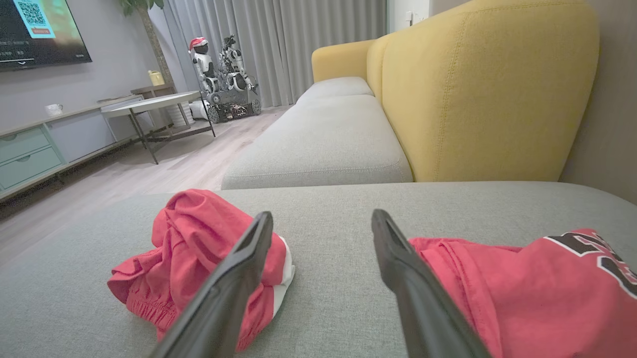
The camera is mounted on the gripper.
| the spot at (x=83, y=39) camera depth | 2183 millimetres |
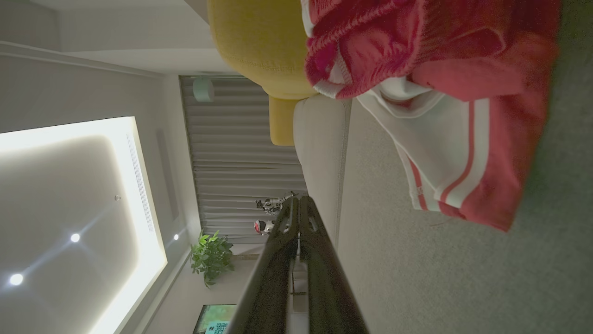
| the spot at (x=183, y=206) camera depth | 4103 millimetres |
